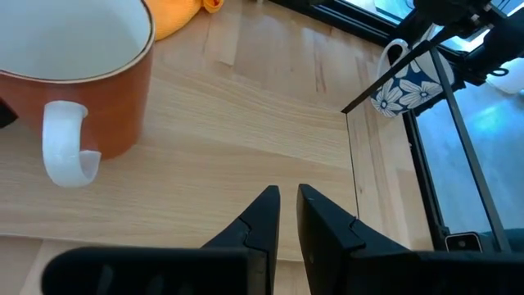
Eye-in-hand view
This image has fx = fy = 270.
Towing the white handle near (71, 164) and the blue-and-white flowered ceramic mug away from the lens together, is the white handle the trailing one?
yes
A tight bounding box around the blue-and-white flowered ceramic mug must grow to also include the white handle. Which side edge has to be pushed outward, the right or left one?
left
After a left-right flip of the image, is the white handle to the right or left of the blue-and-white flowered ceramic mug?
right
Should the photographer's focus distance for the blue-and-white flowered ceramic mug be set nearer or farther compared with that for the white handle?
farther
